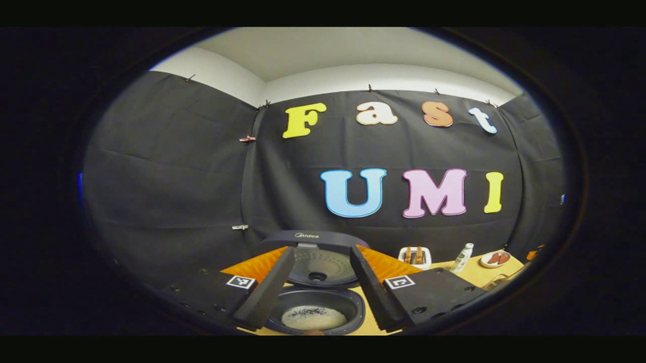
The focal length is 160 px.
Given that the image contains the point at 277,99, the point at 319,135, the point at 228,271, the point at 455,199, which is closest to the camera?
the point at 228,271

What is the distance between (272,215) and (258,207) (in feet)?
0.410

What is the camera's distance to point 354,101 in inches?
34.41

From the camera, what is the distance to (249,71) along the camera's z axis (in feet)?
3.761

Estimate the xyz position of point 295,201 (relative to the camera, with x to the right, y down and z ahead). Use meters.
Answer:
(-0.166, 0.122, 0.964)

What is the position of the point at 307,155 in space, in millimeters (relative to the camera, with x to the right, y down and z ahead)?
(-96, -195, 944)

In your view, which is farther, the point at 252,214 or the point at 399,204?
the point at 252,214

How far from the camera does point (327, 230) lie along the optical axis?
0.904 meters

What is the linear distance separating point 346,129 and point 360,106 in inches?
7.68

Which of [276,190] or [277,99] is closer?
[276,190]

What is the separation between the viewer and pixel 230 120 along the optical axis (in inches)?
36.03

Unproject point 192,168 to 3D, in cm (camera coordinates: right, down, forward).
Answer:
(-73.8, -10.1, 68.7)

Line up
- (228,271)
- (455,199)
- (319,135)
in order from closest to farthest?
(228,271), (455,199), (319,135)

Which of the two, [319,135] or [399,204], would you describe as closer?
[399,204]

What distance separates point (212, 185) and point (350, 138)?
0.876 m

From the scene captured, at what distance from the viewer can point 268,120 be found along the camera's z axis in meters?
1.091

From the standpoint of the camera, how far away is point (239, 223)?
0.975 meters

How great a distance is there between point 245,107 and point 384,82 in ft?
3.474

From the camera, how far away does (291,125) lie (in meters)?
1.010

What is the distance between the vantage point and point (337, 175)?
0.879 m

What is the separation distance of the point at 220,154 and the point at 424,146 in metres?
1.212

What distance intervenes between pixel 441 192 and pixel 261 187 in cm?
110.9

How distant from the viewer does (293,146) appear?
98.1cm
